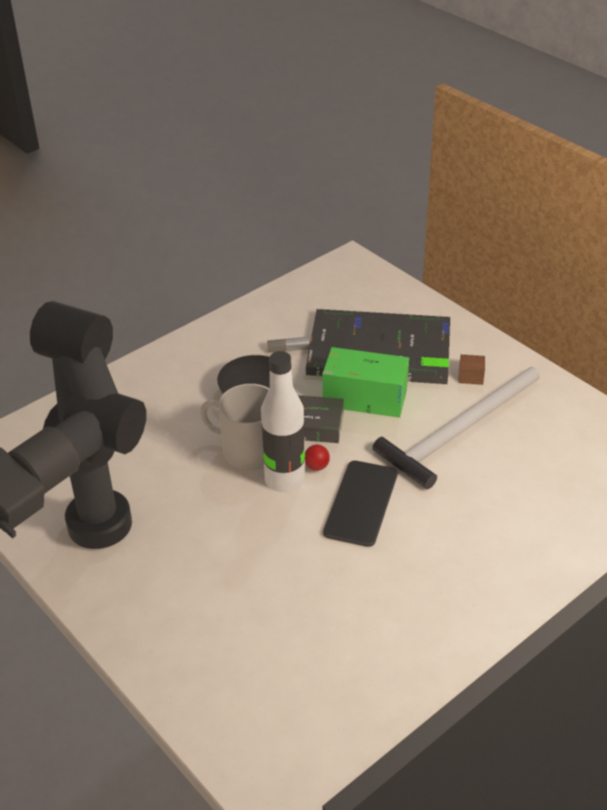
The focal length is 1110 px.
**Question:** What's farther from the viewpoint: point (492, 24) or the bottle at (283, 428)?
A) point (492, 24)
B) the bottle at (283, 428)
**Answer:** A

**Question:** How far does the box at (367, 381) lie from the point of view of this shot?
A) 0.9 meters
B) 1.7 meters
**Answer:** B

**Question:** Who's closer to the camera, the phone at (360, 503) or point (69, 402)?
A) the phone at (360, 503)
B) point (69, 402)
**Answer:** B

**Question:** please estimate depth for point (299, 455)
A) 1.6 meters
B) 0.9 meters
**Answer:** A

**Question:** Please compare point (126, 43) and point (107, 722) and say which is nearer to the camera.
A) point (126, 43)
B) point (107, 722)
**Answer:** B

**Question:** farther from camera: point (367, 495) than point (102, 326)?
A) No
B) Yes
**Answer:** B

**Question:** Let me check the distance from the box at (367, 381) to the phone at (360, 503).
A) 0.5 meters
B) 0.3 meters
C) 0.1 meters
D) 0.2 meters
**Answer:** D

